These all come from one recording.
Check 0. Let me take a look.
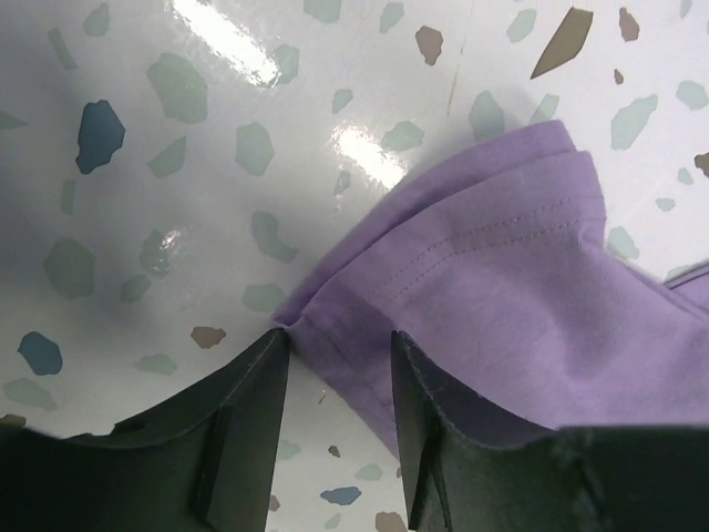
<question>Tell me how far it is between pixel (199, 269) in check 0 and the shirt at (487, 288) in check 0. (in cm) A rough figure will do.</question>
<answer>10 centimetres.</answer>
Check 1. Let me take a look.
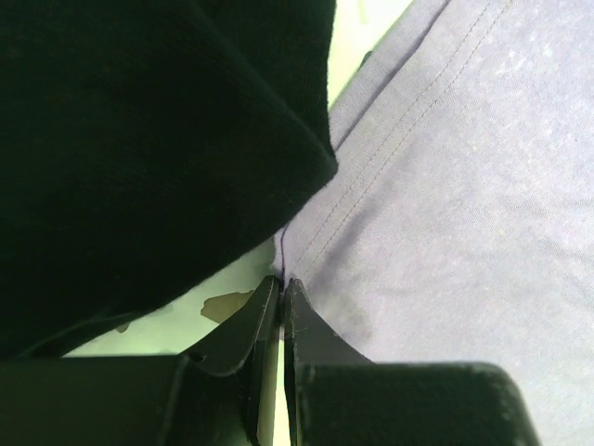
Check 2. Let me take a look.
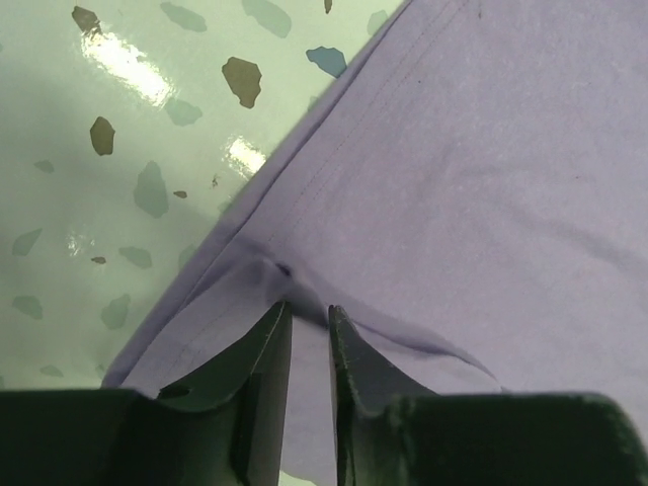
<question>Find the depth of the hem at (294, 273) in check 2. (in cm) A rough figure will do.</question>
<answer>19 centimetres.</answer>
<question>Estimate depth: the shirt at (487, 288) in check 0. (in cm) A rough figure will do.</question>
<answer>15 centimetres.</answer>
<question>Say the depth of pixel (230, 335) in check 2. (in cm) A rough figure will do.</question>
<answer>19 centimetres.</answer>
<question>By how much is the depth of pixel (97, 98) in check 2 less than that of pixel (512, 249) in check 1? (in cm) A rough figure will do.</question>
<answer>3 centimetres.</answer>
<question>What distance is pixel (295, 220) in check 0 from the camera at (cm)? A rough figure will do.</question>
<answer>14 centimetres.</answer>
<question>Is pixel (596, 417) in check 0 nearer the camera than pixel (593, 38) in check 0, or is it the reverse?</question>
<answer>Pixel (593, 38) in check 0.</answer>
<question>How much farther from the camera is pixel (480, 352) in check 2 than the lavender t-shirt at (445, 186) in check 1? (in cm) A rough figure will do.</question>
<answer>9 centimetres.</answer>
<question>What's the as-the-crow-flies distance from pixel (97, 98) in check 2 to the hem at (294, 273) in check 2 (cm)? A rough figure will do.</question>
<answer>11 centimetres.</answer>
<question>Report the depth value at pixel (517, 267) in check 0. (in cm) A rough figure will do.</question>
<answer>15 centimetres.</answer>
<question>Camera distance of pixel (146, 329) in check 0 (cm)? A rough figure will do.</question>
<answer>14 centimetres.</answer>
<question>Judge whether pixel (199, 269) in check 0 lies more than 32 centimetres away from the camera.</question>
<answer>No.</answer>
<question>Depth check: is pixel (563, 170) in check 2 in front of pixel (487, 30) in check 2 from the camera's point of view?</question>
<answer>No.</answer>
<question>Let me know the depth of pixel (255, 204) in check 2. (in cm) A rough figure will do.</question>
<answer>18 centimetres.</answer>
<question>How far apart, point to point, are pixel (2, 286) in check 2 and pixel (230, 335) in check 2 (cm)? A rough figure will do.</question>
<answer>9 centimetres.</answer>
